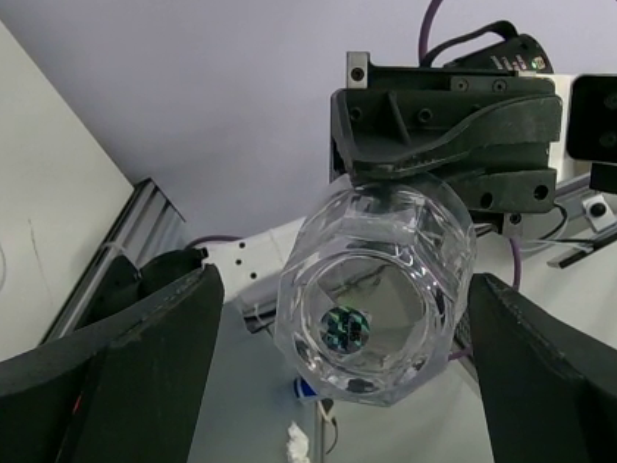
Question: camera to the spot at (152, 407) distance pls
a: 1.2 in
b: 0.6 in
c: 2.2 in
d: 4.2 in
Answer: d

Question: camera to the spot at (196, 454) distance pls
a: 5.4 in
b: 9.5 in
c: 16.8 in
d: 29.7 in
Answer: d

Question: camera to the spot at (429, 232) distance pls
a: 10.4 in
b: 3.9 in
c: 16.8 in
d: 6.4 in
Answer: d

